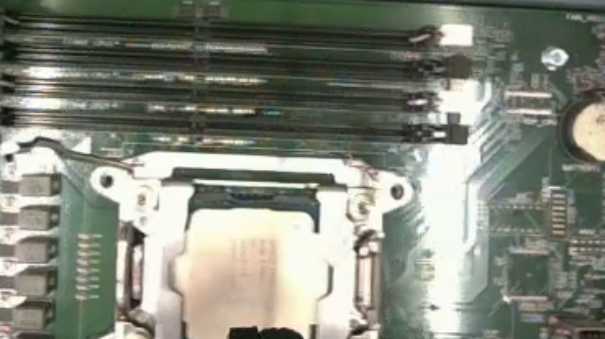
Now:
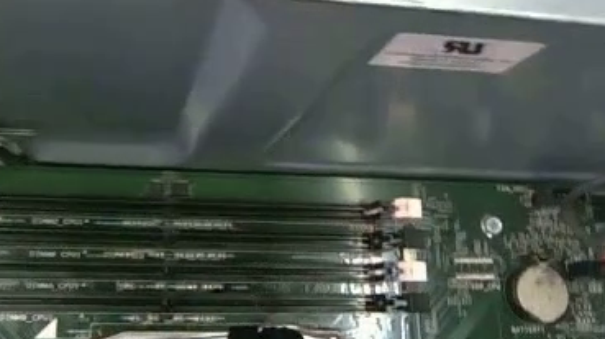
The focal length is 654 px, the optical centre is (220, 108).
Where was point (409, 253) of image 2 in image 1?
[455, 83]
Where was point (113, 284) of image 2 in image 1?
[144, 105]
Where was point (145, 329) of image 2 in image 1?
[175, 150]
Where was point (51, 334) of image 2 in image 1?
[85, 151]
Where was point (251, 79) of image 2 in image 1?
out of view
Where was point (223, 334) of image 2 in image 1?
[253, 158]
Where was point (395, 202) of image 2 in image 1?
[443, 28]
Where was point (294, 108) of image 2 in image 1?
out of view
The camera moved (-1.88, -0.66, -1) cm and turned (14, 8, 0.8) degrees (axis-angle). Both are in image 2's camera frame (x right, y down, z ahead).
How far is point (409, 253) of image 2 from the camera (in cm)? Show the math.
In image 1: (455, 83)
Lens distortion: small
With the camera's turn undone = (455, 83) rotated by (-14, -8, -0.8) degrees = (360, 240)
Shift in x = 360 - 409 = -49 px
Pixels from centre = 360 - 220 = 140 px
Depth = (focal length * move right - pixels from centre * move ahead) / shift = (654 * (-1.88) - 140 * (-1)) / (-49) = (-1229.52 - (-140)) / (-49) = -1089.52 / (-49) = 22.2 cm
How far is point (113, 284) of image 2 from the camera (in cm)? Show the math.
In image 1: (144, 105)
Lens distortion: small
With the camera's turn undone = (144, 105) rotated by (-14, -8, -0.8) degrees = (46, 272)
Shift in x = 46 - 113 = -67 px
Pixels from centre = 46 - 220 = -174 px
Depth = (focal length * move right - pixels from centre * move ahead) / shift = (654 * (-1.88) - (-174) * (-1)) / (-67) = (-1229.52 - 174) / (-67) = -1403.52 / (-67) = 20.9 cm
